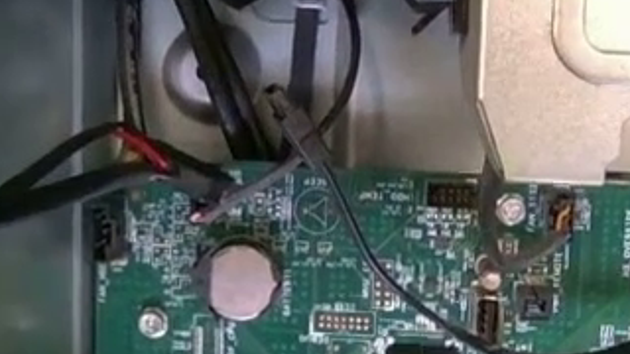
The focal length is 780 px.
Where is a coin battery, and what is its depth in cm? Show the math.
Pixel: (245, 278)
Endpoints: (205, 301), (274, 255)
Size in pixels = √((274 − 205)² + (301 − 255)²) = 83 px
Real size ≈ 2.2 cm
Depth = focal length × real size ÷ size in pixels = 780 × 2.2 ÷ 83 = 20.7 cm
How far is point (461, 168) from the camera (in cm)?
21.7
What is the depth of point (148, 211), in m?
0.21
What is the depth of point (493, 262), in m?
0.20
